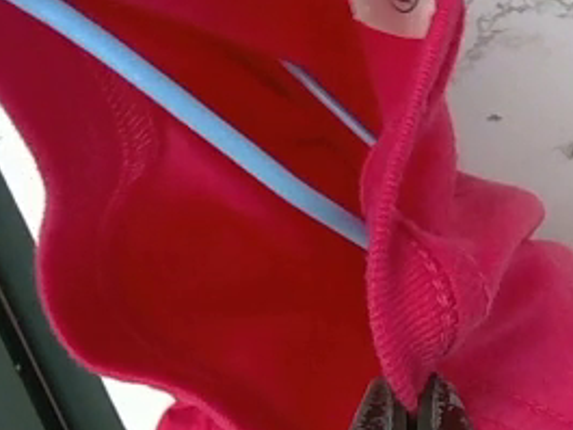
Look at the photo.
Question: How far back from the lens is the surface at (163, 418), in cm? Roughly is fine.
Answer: It's 43 centimetres away.

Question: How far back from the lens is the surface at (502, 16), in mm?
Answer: Looks like 426 millimetres.

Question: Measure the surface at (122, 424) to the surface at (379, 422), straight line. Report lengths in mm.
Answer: Close to 353 millimetres.

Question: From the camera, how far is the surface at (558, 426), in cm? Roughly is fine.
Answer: About 17 centimetres from the camera.

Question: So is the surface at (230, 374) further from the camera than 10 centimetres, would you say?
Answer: yes

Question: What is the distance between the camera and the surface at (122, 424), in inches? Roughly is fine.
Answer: 18 inches.

